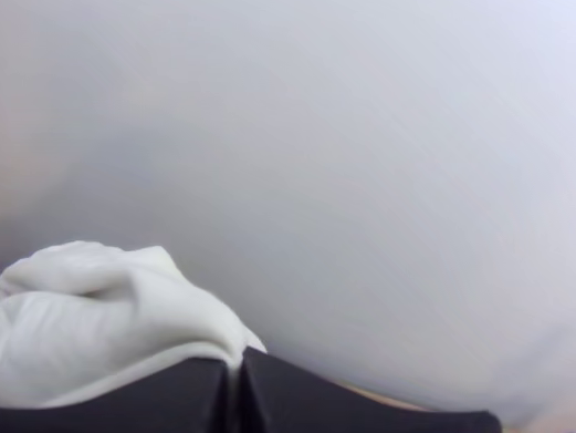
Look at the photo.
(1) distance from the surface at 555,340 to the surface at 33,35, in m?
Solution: 1.030
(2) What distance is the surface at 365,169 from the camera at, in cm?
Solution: 42.2
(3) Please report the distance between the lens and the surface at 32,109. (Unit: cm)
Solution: 36.5
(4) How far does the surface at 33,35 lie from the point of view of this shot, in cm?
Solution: 31.3
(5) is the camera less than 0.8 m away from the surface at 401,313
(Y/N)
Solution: Y
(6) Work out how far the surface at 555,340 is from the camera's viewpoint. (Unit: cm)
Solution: 65.4
